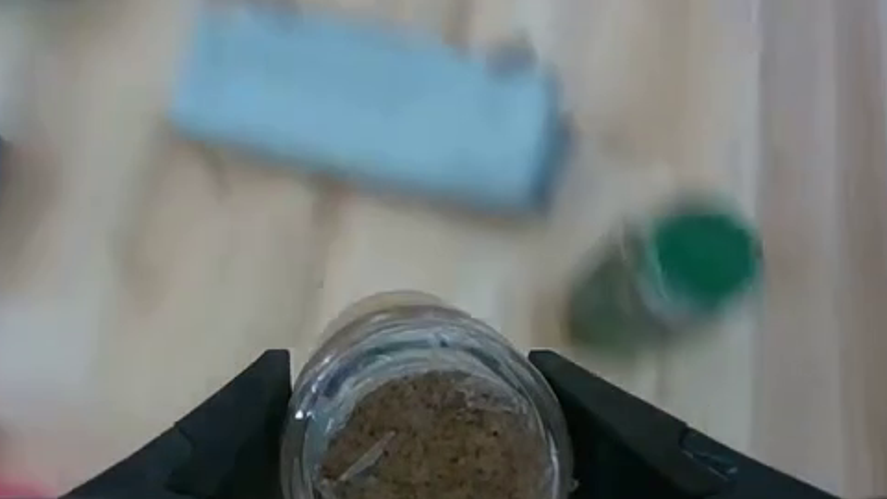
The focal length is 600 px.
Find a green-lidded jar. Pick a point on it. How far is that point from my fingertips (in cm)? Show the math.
Where the fingertips would meet: at (413, 376), depth ≈ 11.0 cm
Green-lidded jar: at (675, 268), depth ≈ 21.9 cm
Forward = object depth - fingertip depth = 21.9 - 11.0 = 10.9 cm
Right of the fingertips ≈ 10.6 cm
Down from the fingertips ≈ -2.0 cm
Straight-line distance = √(forward² + right² + down²) = √(10.9² + 10.6² + (-2.0)²) = 15.3 cm
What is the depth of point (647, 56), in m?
0.370
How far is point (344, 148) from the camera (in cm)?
33.7
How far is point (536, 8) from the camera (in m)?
0.386
